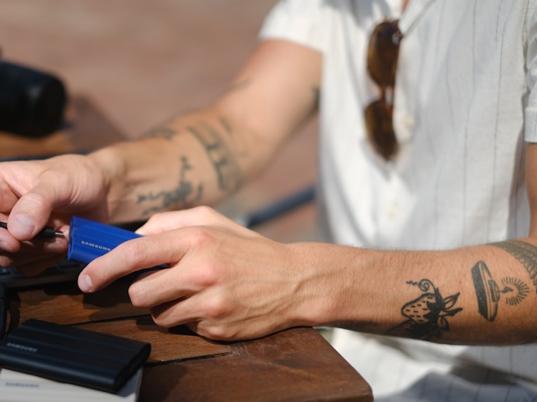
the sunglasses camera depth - 1022 millimetres
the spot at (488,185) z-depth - 925 millimetres
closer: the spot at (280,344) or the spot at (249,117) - the spot at (280,344)
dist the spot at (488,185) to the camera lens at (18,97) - 461 millimetres
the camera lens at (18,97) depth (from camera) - 1081 millimetres
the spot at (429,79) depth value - 979 millimetres
